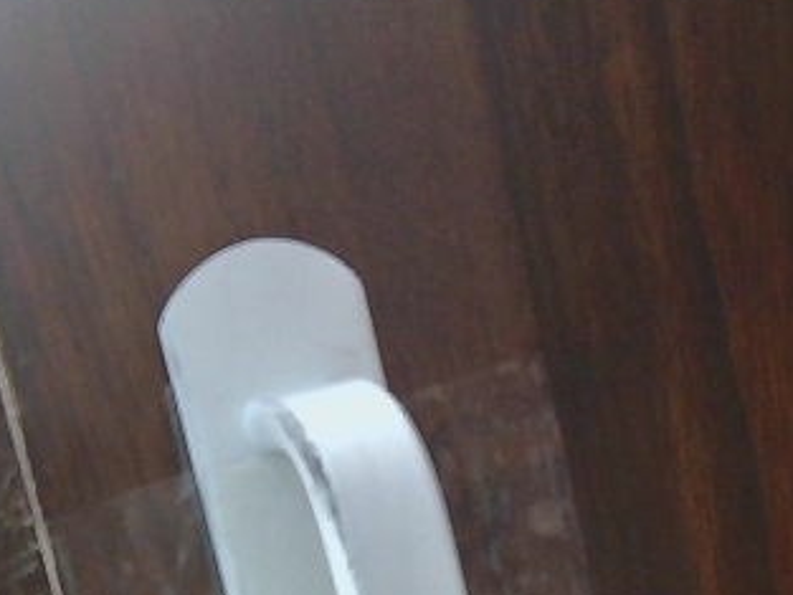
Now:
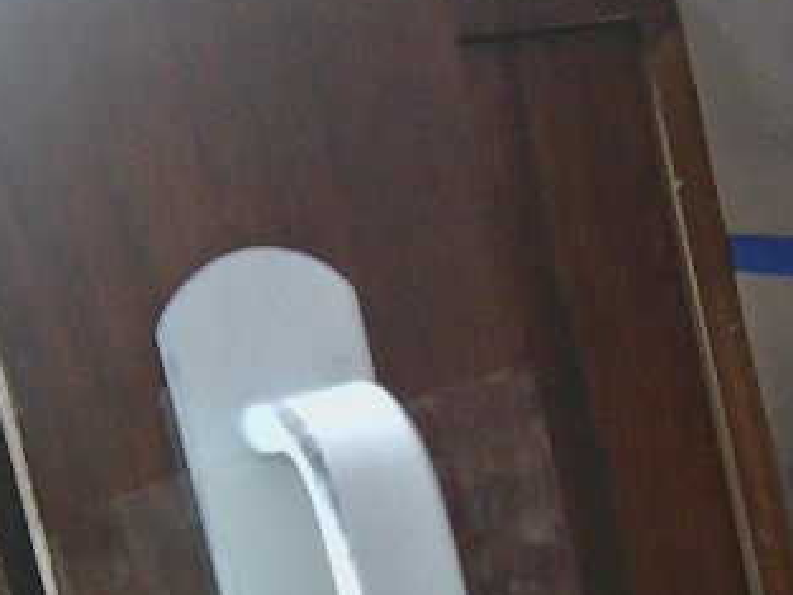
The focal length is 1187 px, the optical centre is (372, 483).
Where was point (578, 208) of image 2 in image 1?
[721, 124]
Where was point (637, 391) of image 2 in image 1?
[785, 344]
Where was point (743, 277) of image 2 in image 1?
out of view
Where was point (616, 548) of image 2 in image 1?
[758, 529]
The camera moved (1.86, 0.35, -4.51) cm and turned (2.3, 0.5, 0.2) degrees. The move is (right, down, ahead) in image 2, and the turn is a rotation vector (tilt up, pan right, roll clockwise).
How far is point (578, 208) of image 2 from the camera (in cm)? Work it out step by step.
Match in image 1: (721, 124)
Lens distortion: small
Corrected for the turn = (721, 124) rotated by (-2.3, -0.5, -0.2) degrees = (705, 175)
Disparity in x = 705 − 578 = 127 px
Pixels from centre = 705 − 372 = 333 px
Depth = (focal length × move right − pixels from centre × move ahead) / disparity = (1187 × 1.86 − 333 × (-4.51)) / 127 = (2207.82 − (-1501.83)) / 127 = 3709.65 / 127 = 29.2 cm
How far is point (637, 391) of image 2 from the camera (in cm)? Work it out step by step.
Match in image 1: (785, 344)
Lens distortion: small
Corrected for the turn = (785, 344) rotated by (-2.3, -0.5, -0.2) degrees = (771, 391)
Disparity in x = 771 − 637 = 134 px
Pixels from centre = 771 − 372 = 399 px
Depth = (focal length × move right − pixels from centre × move ahead) / disparity = (1187 × 1.86 − 399 × (-4.51)) / 134 = (2207.82 − (-1799.49)) / 134 = 4007.31 / 134 = 29.9 cm
